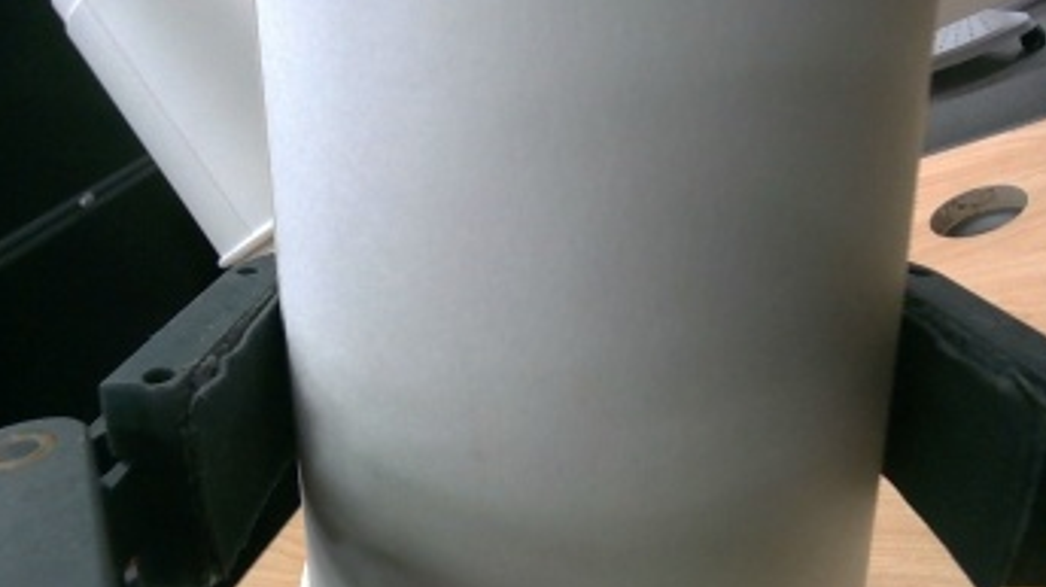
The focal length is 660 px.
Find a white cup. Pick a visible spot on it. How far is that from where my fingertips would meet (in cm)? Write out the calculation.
Where the fingertips would meet: pixel (567, 278), depth: about 11.2 cm
White cup: pixel (594, 65), depth: about 5.3 cm
Forward = object depth - fingertip depth = 5.3 - 11.2 = -5.9 cm
Right of the fingertips: about -0.2 cm
Down from the fingertips: about -2.1 cm
Straight-line distance = sqrt(forward^2 + right^2 + down^2) = sqrt((-5.9)^2 + (-0.2)^2 + (-2.1)^2) = 6.3 cm
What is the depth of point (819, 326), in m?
0.063
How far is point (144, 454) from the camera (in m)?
0.064
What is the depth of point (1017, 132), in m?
0.419
